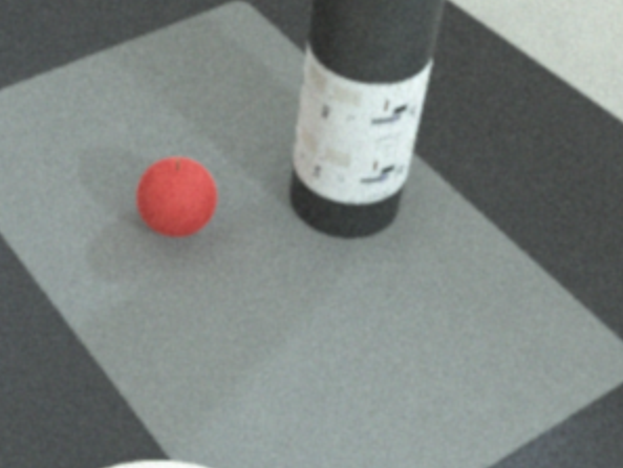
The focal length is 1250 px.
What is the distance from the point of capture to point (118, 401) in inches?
33.34

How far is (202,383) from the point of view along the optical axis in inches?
34.00

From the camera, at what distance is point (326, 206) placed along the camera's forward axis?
95.0cm

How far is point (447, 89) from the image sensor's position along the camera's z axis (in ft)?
3.63

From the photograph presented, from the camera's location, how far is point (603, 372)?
0.91 m

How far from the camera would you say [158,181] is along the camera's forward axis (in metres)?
0.92
